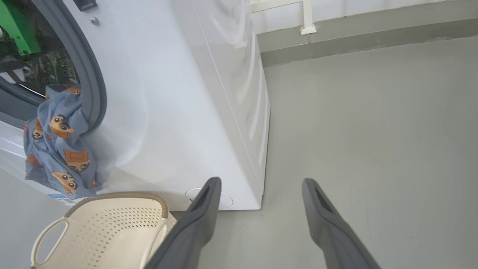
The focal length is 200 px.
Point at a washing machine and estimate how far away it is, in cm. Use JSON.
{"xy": [167, 72], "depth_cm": 22.2}
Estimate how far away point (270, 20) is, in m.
0.922
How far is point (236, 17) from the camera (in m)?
0.367
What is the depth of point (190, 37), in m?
0.206
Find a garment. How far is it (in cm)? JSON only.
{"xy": [61, 166], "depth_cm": 31.3}
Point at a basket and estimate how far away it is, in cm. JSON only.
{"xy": [115, 222], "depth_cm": 51.9}
